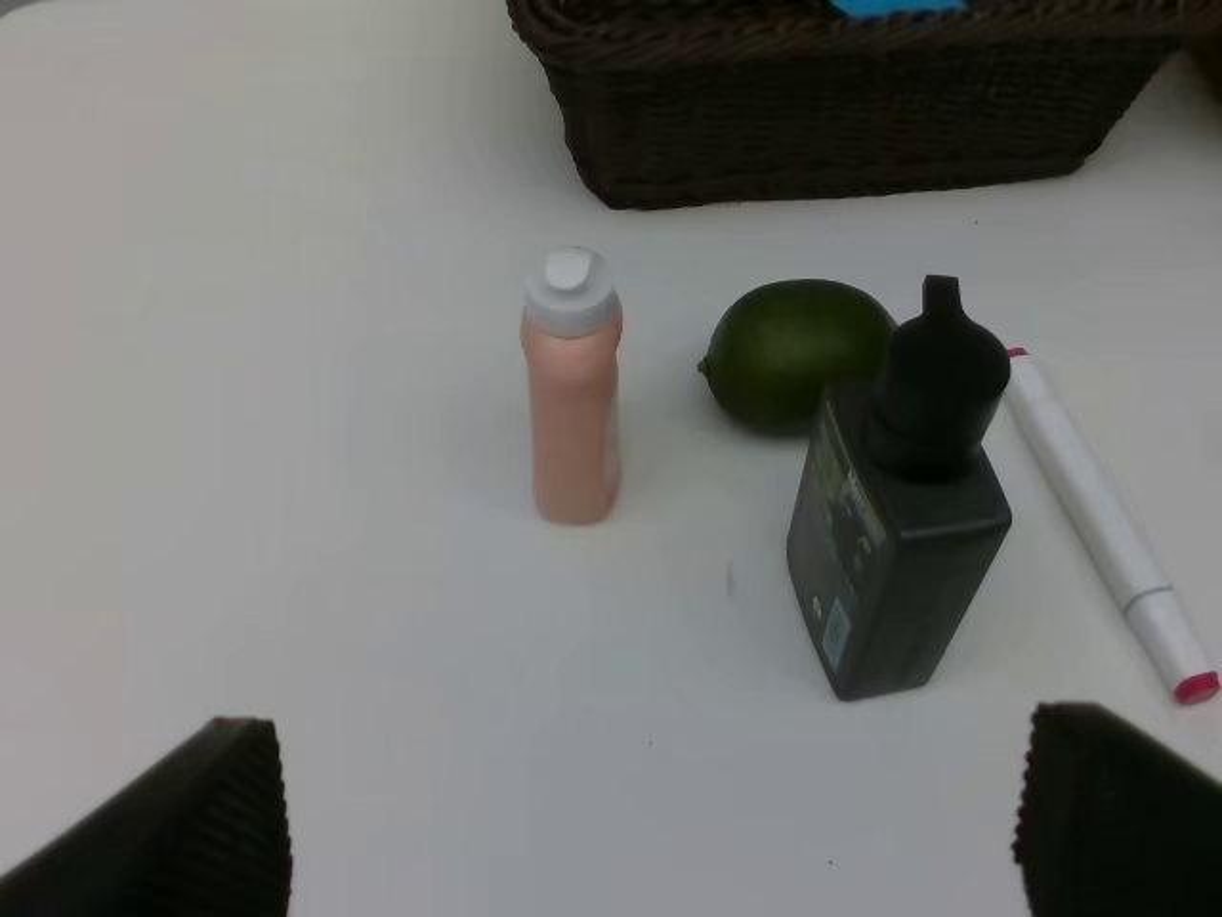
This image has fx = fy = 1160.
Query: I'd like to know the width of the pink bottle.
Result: 1.1in.
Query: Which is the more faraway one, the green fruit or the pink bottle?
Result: The green fruit.
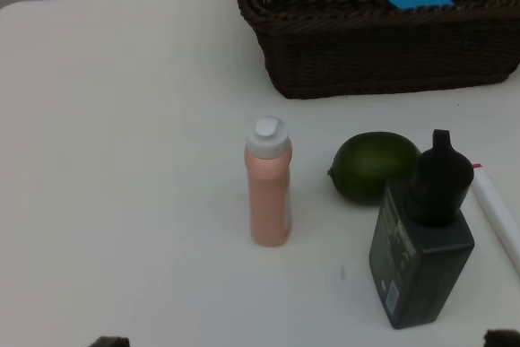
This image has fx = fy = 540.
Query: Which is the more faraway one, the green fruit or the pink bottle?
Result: The green fruit.
